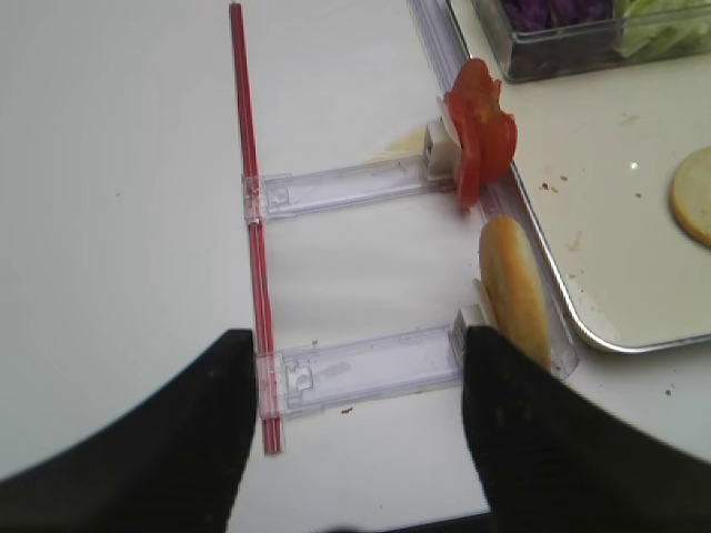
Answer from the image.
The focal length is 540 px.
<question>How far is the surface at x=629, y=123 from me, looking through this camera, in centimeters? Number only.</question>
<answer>41.3</answer>
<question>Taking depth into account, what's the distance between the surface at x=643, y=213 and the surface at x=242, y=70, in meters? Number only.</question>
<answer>0.333</answer>
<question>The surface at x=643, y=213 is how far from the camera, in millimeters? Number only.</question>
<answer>374</answer>
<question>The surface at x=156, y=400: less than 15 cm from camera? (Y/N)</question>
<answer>Y</answer>
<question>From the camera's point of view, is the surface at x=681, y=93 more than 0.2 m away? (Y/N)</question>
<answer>Y</answer>
